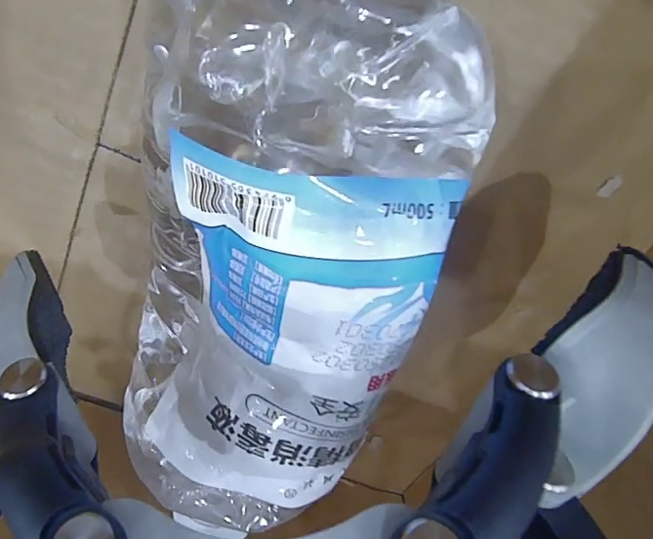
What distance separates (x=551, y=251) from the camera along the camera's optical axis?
0.165 meters

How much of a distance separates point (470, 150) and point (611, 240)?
99mm

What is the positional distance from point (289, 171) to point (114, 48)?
3.02 inches

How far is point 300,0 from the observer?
7.7 cm

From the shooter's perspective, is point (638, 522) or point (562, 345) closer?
point (562, 345)

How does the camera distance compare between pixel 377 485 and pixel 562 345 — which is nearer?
pixel 562 345

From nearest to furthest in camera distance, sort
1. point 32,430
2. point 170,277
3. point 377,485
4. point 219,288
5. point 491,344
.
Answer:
point 32,430 < point 219,288 < point 170,277 < point 491,344 < point 377,485

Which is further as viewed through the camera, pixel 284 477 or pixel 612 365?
pixel 284 477

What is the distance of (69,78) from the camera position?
0.121 metres

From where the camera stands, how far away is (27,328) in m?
0.093

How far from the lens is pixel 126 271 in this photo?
0.163 m

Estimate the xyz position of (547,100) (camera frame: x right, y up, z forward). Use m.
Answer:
(0.061, 0.046, 0.135)

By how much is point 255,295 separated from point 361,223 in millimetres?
25

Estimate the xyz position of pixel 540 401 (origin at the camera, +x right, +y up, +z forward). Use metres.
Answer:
(0.031, -0.020, 0.078)

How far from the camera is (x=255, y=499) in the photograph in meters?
0.123

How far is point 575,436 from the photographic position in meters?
0.080

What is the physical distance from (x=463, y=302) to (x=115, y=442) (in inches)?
5.60

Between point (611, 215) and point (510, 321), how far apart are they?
0.160ft

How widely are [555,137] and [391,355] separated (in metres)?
0.087

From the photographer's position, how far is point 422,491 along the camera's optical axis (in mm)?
224

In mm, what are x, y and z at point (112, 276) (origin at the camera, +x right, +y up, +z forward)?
(-75, -5, 164)

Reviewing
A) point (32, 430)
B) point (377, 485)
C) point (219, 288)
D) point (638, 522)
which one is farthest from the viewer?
point (377, 485)

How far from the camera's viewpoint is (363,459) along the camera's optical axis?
220 mm
